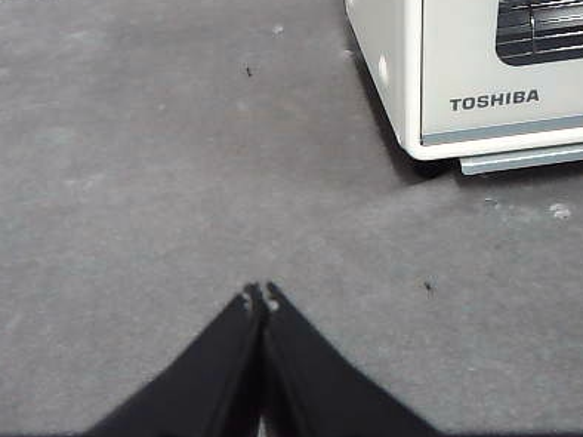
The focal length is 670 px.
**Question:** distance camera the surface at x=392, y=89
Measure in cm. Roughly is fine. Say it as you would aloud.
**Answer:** thirty-four centimetres

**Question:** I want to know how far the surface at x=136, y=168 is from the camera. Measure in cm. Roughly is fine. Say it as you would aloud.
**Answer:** forty centimetres

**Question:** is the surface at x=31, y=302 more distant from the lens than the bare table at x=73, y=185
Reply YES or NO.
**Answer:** NO

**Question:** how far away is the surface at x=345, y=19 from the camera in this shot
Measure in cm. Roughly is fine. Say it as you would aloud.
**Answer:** fifty-six centimetres

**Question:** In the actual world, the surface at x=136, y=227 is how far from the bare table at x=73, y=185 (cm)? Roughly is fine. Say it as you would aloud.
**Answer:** seven centimetres

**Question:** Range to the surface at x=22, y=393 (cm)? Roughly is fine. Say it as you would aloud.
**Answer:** twenty-eight centimetres

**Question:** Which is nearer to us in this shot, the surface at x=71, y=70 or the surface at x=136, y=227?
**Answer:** the surface at x=136, y=227

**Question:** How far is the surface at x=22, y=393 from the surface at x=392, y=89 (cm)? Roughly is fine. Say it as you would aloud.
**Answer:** twenty-two centimetres

